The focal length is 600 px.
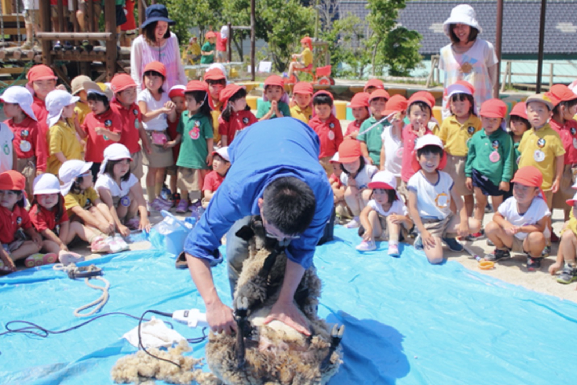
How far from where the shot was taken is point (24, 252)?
4963mm

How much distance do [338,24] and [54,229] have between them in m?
19.9

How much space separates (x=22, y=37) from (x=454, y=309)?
1072 cm

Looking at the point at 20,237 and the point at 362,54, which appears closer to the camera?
the point at 20,237

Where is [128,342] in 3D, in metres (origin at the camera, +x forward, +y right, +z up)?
(3.79, -1.01, -0.95)

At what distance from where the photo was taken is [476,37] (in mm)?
6226

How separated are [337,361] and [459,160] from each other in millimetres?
3111

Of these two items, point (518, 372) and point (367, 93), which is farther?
point (367, 93)

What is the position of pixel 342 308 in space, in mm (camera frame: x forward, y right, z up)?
(4367, 391, -844)

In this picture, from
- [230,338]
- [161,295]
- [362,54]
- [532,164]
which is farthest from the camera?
[362,54]

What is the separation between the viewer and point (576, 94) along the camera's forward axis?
5827 mm

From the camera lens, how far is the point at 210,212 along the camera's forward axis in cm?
302

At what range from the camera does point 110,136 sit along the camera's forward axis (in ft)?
19.7

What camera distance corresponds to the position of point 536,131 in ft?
17.5

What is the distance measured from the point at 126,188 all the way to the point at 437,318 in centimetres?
325

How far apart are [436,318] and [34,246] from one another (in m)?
3.29

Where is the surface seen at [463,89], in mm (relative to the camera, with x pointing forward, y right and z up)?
(5675, 1666, 985)

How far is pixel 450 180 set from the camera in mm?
5441

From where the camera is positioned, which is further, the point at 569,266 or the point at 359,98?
the point at 359,98

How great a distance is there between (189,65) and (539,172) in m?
12.9

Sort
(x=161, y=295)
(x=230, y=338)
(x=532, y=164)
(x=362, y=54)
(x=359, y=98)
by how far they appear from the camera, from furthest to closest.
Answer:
(x=362, y=54) → (x=359, y=98) → (x=532, y=164) → (x=161, y=295) → (x=230, y=338)

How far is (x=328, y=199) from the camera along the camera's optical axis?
10.2 feet

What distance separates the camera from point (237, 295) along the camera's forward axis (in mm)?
3399
